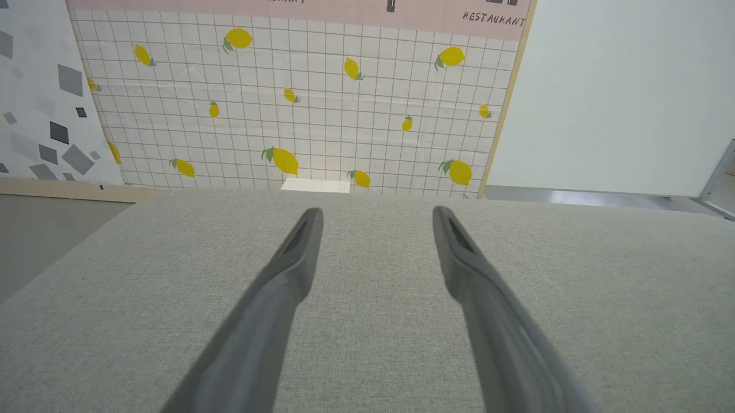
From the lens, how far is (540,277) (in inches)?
11.64

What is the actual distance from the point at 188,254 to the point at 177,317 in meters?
0.089

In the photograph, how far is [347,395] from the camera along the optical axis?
0.184 metres

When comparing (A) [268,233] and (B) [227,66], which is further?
(B) [227,66]

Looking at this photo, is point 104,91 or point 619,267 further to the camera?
point 104,91

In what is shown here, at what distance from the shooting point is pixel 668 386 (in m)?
0.194

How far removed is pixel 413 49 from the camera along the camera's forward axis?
0.802 m

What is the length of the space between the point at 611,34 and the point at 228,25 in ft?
4.071

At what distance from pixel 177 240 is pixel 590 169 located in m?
1.463

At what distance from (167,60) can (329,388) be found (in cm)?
97.8

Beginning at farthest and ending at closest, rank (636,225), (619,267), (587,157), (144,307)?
(587,157) > (636,225) > (619,267) > (144,307)

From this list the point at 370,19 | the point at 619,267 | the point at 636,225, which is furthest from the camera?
the point at 370,19

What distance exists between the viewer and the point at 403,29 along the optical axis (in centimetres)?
77.7

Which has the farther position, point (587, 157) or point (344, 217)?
point (587, 157)

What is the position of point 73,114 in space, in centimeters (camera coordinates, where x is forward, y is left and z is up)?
(86.4, 92.7, 26.2)

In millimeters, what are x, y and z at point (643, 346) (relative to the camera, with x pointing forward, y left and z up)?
(225, -237, -128)

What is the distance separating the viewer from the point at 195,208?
39.5cm

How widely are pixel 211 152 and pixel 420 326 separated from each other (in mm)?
941

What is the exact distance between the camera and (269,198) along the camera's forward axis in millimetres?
433

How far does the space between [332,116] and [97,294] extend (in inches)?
29.19

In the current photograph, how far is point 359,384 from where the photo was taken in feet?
0.626

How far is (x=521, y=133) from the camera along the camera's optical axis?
1099 millimetres

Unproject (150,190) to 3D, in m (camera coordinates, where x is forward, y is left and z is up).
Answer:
(1.003, 0.766, 0.021)
